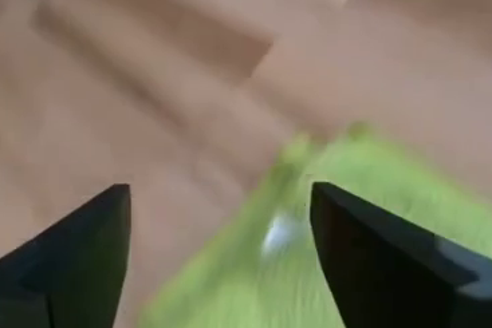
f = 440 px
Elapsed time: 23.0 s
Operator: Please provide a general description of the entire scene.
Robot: The blurry photo shows a bright yellow-green, cloth-like item lying on a light brown surface that resembles wood. Two dark gripper fingers extend into view from the lower left and lower right.
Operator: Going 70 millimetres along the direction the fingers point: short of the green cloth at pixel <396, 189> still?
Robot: Yes.
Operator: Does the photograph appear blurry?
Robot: Yes, it is blurry.
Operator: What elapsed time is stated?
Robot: 23.0 s
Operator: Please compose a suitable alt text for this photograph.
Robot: A blurred close-up view of a robotic gripper above a surface and a soft item.
